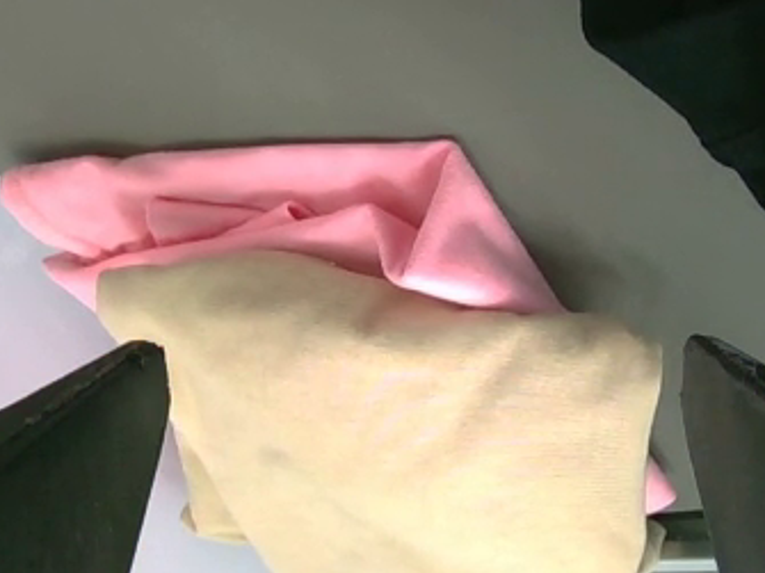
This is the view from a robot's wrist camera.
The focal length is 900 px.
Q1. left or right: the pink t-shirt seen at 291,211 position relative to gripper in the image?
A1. left

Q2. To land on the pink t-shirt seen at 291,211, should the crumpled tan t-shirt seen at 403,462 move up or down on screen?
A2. up

